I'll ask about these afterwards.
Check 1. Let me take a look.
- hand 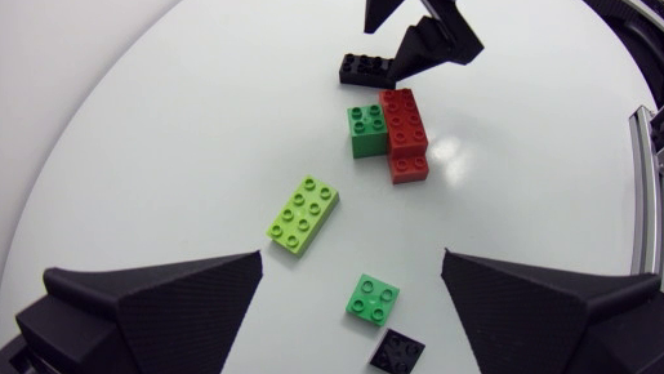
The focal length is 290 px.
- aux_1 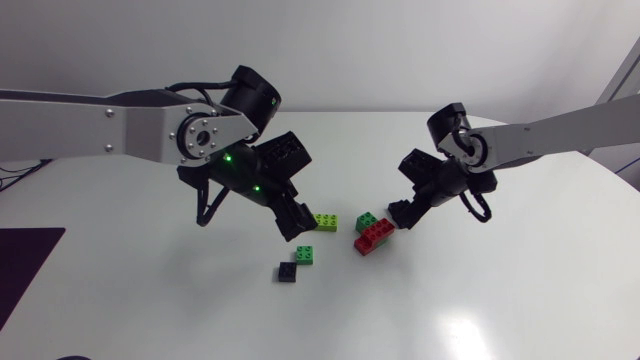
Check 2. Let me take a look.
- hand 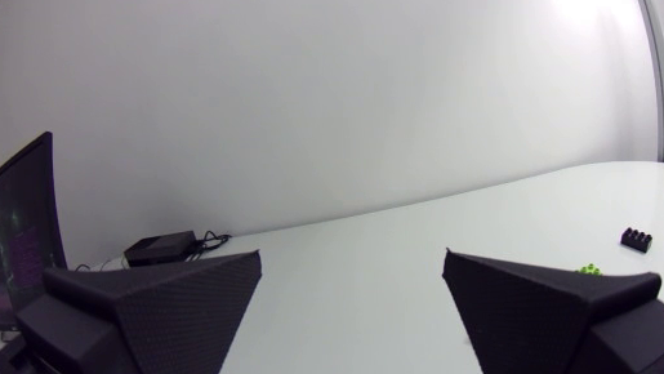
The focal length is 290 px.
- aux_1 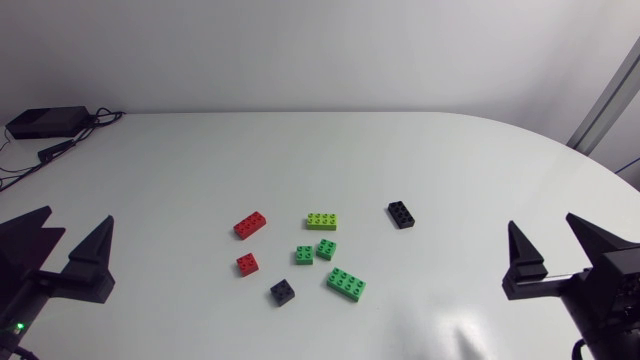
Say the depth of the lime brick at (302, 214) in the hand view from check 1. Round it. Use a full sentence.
The picture puts the lime brick at (302, 214) in the hand view from check 1 at a depth of 24 cm.
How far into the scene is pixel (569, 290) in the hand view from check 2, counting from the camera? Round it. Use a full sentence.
In camera coordinates, pixel (569, 290) in the hand view from check 2 has a depth of 5 cm.
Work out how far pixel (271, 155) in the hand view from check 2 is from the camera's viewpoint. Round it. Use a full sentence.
The camera sees pixel (271, 155) in the hand view from check 2 at a depth of 79 cm.
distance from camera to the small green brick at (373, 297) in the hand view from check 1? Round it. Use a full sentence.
Relative to the camera, the small green brick at (373, 297) in the hand view from check 1 sits at a depth of 21 cm.
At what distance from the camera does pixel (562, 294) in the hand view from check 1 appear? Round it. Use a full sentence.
The camera sees pixel (562, 294) in the hand view from check 1 at a depth of 5 cm.
